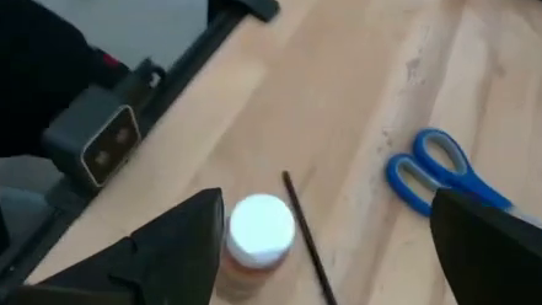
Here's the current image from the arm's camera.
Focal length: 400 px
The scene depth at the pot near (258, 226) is 16 centimeters.
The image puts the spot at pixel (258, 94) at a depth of 31 centimeters.
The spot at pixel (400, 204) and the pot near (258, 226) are 16 centimeters apart.
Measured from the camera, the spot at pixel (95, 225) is 24 centimeters away.
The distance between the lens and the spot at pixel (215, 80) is 31 centimeters.
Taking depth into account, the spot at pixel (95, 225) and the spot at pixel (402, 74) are 27 centimeters apart.
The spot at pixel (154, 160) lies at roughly 27 centimeters from the camera.
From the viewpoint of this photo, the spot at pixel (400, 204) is 29 centimeters away.
